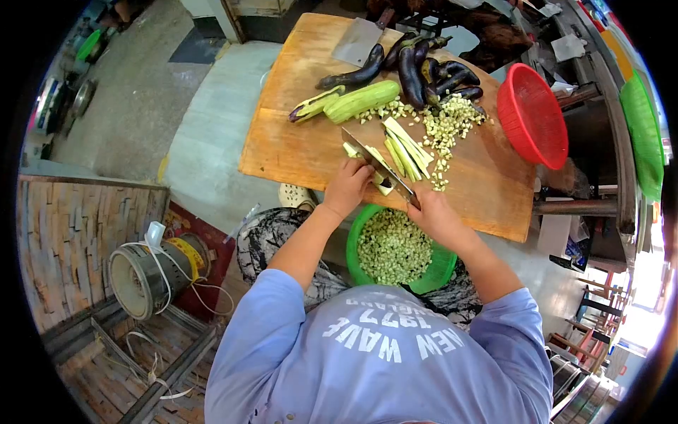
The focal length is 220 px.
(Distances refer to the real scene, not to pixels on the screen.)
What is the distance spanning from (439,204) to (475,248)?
3.58 inches

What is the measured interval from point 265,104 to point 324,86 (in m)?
0.144

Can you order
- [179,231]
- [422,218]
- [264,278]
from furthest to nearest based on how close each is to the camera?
[179,231] > [422,218] > [264,278]

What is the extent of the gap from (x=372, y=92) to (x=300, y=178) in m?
0.244

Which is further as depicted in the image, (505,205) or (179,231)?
(179,231)

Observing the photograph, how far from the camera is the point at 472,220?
51.2 centimetres

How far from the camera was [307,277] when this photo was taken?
36.3 centimetres

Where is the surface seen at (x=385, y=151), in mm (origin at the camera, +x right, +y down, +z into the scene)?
(86, -138, 469)

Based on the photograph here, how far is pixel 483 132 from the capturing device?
49.9cm

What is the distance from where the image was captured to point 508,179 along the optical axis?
522 mm

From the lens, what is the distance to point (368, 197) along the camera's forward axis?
0.477 meters

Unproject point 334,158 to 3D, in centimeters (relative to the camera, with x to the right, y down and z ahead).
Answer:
(-2.9, -12.0, 46.4)

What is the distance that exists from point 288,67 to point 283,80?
4.4 cm

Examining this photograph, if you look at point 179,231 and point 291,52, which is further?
point 179,231

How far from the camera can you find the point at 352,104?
1.329ft

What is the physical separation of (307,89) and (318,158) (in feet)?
0.587

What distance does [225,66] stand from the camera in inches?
29.12

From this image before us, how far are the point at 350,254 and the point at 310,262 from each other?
0.759 feet

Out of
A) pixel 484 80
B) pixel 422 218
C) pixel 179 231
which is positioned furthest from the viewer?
pixel 179 231

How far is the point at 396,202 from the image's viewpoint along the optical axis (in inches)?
19.26

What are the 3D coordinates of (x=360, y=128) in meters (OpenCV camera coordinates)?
(0.030, -0.193, 0.467)

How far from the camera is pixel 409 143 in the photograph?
0.470m

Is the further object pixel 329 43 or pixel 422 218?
pixel 329 43
